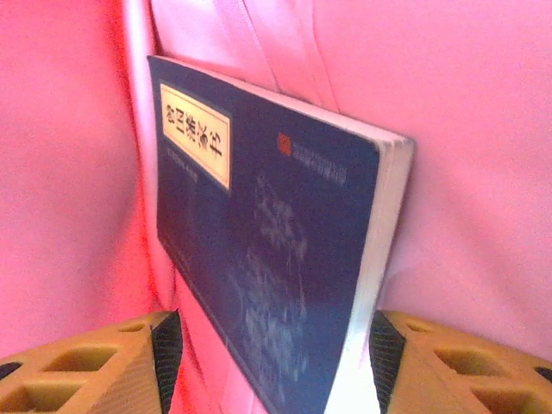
Please tell me the depth of the spot at column 371, row 48 as seen from the camera. Use m.
The distance from the camera to the spot at column 371, row 48 is 0.078 meters.
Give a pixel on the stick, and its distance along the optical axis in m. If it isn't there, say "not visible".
not visible
The spot at column 408, row 346 closer than 0.11 meters to the lens? (Y/N)
Y
